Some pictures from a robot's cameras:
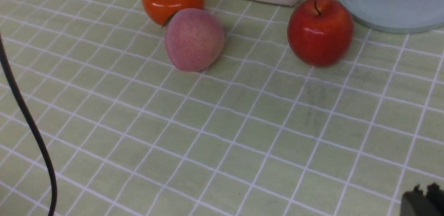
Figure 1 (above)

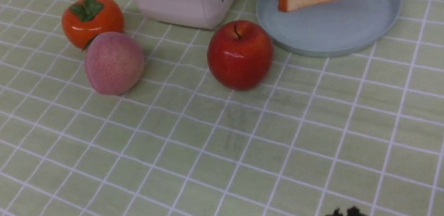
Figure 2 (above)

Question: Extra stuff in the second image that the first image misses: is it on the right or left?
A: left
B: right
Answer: B: right

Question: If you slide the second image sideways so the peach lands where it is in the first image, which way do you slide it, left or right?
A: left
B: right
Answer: B: right

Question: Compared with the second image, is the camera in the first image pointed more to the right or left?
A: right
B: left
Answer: B: left

